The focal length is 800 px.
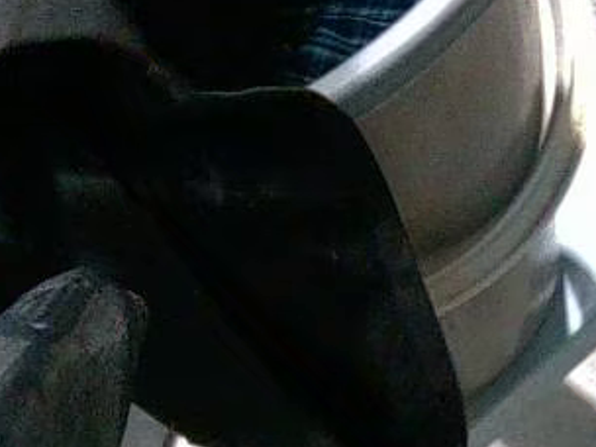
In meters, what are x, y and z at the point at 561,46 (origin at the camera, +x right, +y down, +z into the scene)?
(0.126, -0.084, 0.385)

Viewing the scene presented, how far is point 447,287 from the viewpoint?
1.168 feet

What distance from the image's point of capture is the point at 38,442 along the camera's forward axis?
6.9 centimetres

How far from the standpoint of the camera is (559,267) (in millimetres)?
497

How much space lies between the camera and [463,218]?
1.166 feet

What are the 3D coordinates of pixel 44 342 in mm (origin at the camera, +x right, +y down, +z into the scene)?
(-24, 11, 76)

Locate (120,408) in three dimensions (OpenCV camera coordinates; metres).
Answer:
(-0.021, 0.022, 0.095)

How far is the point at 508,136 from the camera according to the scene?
34.7 cm

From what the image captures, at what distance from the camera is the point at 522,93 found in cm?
34.7

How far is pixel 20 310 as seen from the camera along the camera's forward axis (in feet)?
0.274

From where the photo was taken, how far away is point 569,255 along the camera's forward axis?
498 millimetres

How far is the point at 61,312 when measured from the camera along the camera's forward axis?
0.083 metres
